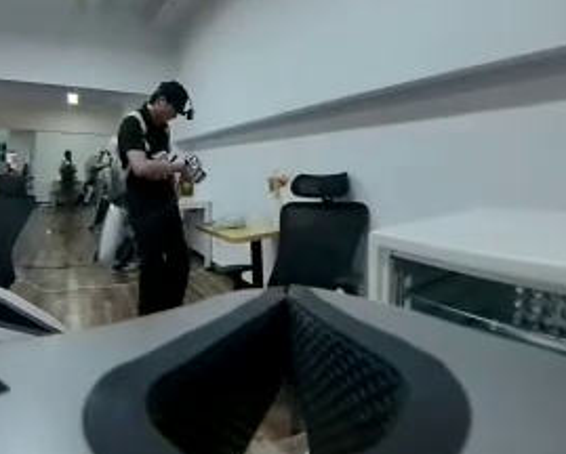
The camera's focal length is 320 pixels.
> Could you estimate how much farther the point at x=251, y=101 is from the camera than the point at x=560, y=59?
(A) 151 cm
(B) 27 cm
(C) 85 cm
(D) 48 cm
(A) 151 cm
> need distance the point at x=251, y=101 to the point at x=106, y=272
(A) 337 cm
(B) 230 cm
(B) 230 cm
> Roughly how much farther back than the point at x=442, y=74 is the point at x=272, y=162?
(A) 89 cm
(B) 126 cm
(B) 126 cm
